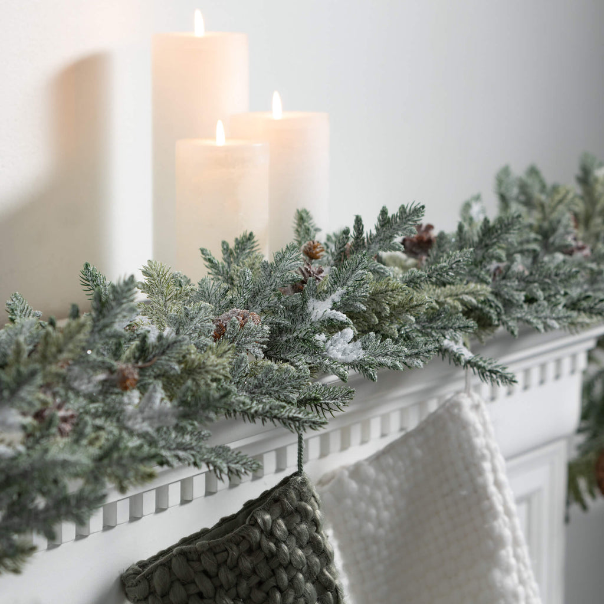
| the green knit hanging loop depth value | 83.9 centimetres |
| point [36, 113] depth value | 89.3 centimetres |
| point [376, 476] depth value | 92.1 centimetres |
